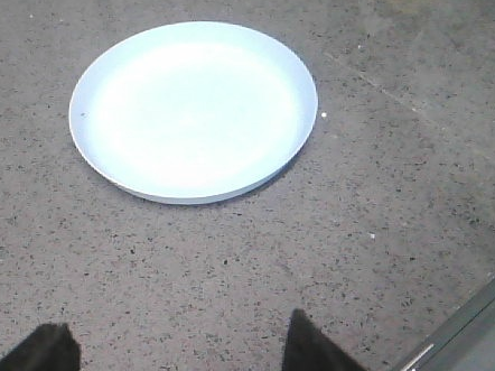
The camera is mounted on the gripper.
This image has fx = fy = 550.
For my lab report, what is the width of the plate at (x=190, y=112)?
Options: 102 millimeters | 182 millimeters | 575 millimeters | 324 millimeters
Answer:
182 millimeters
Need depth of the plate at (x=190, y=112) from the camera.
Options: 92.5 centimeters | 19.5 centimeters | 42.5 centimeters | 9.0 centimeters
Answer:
42.5 centimeters
